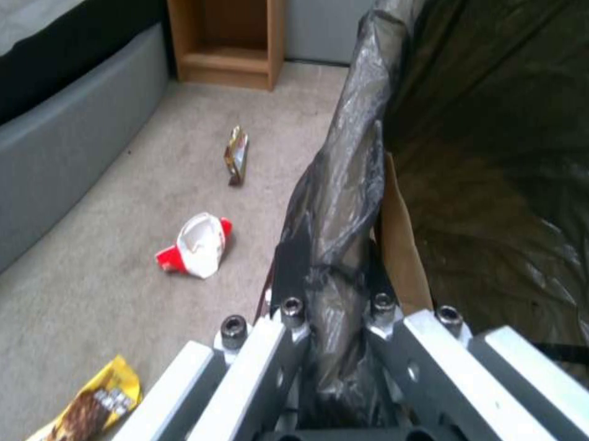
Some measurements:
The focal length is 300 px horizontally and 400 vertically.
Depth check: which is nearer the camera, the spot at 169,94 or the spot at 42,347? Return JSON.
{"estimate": "spot at 42,347"}
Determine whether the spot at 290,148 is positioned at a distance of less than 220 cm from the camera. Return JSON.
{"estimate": true}
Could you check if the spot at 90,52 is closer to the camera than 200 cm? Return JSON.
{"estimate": true}
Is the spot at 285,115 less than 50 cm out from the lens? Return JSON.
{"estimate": false}
